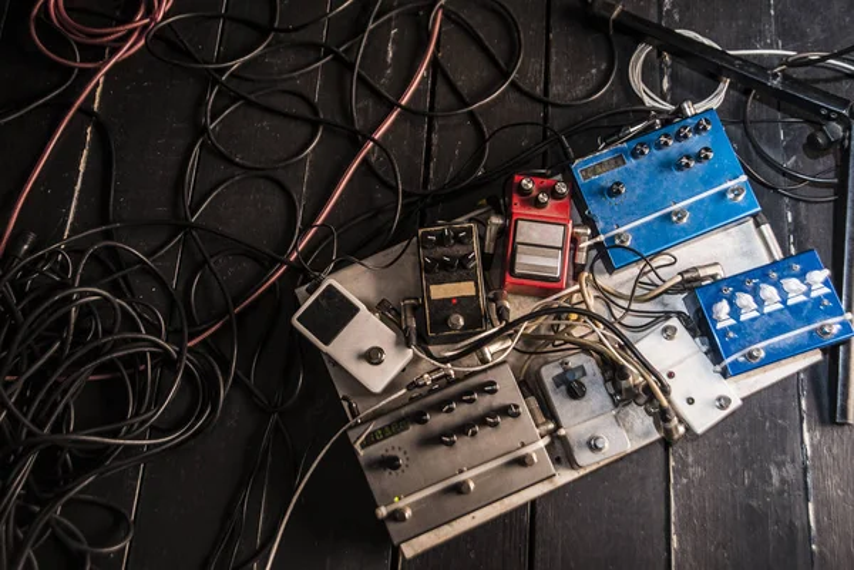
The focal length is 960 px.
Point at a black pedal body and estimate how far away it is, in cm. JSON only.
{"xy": [451, 282], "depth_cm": 103.5}
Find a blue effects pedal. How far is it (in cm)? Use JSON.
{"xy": [663, 188], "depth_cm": 111.2}
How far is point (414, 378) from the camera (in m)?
1.07
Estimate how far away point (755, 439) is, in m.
1.14
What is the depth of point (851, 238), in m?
1.16
